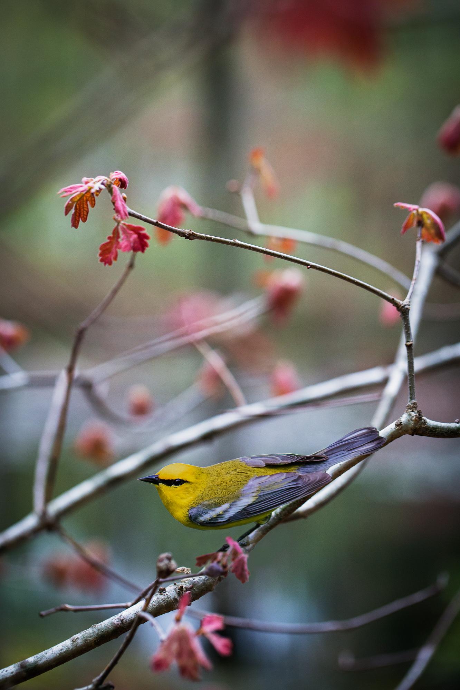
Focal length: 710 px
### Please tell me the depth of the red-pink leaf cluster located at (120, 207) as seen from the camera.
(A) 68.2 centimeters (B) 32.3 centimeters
(B) 32.3 centimeters

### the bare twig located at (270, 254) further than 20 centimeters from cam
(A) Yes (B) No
(A) Yes

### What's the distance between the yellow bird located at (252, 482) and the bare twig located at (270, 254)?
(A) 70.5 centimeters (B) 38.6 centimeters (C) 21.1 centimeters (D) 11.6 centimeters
(D) 11.6 centimeters

